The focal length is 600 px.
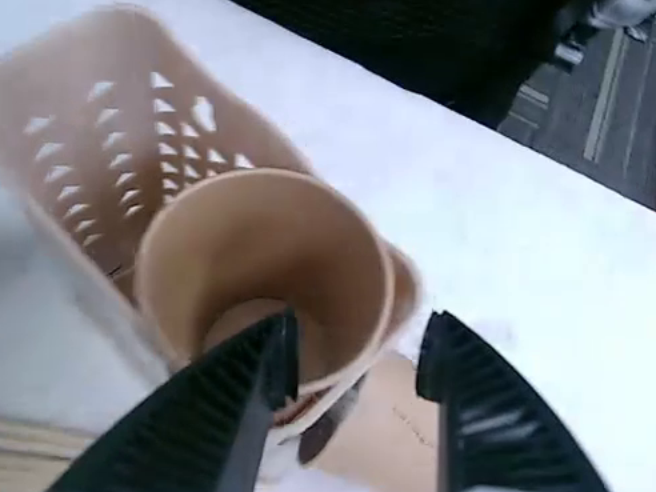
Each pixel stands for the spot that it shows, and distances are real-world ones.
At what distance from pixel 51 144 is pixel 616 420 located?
335 millimetres

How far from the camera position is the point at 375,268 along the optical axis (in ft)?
0.598

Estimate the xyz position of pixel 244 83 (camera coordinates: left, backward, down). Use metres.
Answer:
(0.056, -0.404, -0.109)

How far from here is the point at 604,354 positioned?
373 mm

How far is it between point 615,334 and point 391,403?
0.650 ft

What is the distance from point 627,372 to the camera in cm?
37.1

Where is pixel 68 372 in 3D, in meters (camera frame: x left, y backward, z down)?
(0.131, -0.307, 0.064)

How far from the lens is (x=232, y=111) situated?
220mm

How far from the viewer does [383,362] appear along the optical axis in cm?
27.0

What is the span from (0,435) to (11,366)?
0.034m

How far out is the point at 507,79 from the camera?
684 mm

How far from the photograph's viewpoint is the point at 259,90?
0.404m

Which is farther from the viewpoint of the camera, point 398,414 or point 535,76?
point 535,76

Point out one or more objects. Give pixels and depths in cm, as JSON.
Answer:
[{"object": "single perforated basket", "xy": [87, 115], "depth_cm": 23.6}, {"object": "basket cup", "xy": [248, 246], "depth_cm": 21.4}]

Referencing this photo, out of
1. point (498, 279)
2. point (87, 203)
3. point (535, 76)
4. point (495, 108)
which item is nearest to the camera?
point (87, 203)

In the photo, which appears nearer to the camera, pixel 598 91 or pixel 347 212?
pixel 347 212

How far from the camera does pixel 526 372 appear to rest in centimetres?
35.7

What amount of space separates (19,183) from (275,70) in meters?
0.240
